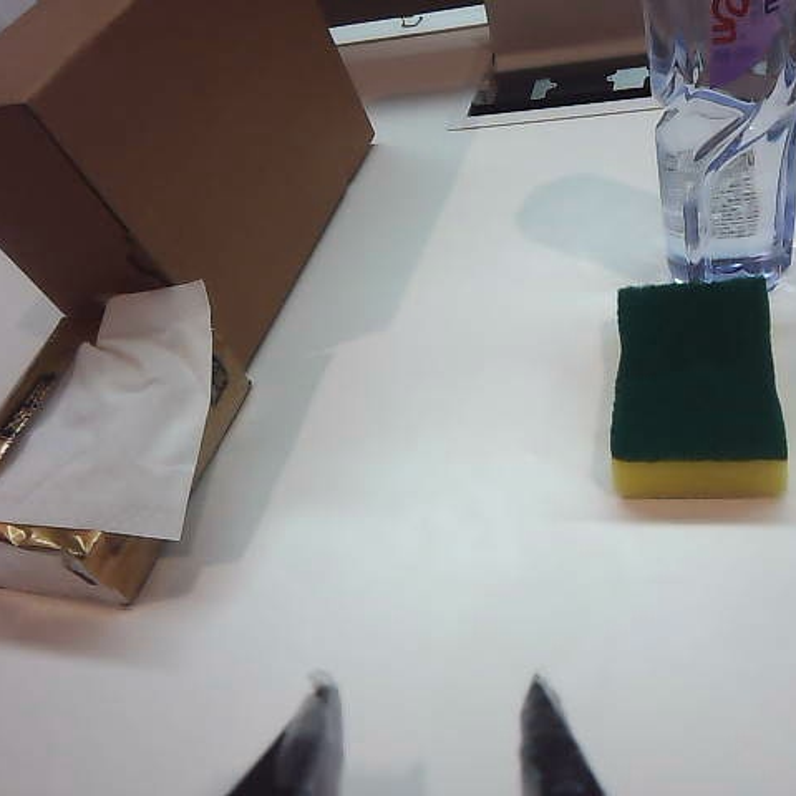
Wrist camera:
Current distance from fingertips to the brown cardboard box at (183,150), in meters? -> 0.368m.
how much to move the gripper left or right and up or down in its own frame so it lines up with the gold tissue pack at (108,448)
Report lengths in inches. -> 6.9in to the left, 4.6in down.
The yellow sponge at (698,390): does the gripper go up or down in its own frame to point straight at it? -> Down.
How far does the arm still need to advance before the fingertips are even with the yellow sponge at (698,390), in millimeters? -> 215mm.
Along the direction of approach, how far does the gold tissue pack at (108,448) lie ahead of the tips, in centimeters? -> 21.3cm.
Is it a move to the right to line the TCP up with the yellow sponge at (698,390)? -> Yes.
